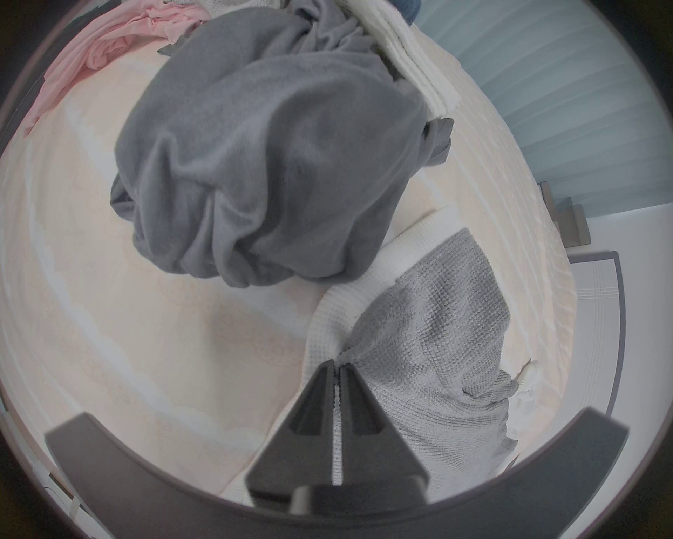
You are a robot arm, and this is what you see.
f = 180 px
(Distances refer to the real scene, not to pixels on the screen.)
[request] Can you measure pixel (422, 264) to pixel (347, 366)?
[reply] 75 millimetres.
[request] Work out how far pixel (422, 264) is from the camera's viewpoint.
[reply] 107 millimetres.
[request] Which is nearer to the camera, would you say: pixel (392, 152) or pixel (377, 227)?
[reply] Pixel (392, 152).
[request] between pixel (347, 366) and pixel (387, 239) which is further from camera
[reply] Pixel (387, 239).
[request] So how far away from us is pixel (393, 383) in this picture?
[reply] 99 millimetres.
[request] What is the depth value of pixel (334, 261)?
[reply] 84 millimetres.
